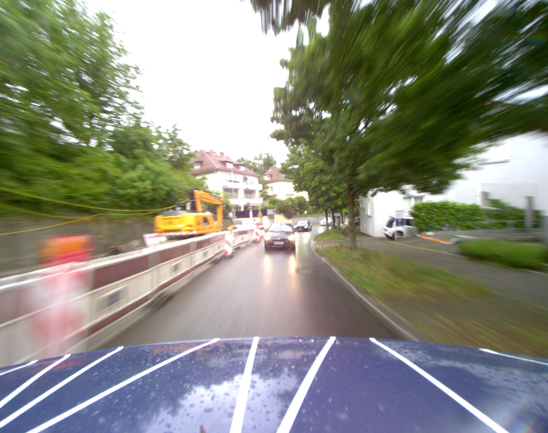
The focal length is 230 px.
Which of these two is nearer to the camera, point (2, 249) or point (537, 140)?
point (537, 140)

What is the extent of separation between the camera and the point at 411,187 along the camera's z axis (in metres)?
5.26

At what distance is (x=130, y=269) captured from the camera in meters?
3.32

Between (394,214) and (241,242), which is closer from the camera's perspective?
(241,242)

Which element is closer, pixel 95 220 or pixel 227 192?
pixel 95 220

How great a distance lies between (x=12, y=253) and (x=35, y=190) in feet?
9.27

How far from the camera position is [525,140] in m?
3.92

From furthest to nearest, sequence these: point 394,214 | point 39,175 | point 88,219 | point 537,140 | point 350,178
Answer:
1. point 394,214
2. point 88,219
3. point 39,175
4. point 350,178
5. point 537,140

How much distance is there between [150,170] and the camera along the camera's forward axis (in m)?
16.3

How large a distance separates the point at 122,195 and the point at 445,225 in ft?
62.8

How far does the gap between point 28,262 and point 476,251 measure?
1612 centimetres

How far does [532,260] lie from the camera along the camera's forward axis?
19.6 ft

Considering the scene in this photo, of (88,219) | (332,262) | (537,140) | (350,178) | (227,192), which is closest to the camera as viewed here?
(537,140)

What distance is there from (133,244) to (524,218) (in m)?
20.7

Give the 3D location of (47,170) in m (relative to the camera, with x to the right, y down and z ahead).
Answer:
(-11.07, -2.25, 10.25)

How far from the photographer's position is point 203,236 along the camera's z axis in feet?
43.8

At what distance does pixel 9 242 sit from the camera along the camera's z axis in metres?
7.92

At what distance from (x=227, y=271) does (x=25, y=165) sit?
11.0 m

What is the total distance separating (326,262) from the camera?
8340mm

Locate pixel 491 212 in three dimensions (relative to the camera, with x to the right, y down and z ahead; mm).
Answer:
(10793, -189, 12238)

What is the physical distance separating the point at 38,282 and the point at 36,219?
356 cm

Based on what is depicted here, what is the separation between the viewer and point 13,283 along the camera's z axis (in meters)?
7.15

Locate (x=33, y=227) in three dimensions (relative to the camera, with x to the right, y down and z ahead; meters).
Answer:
(-10.36, 0.45, 8.92)
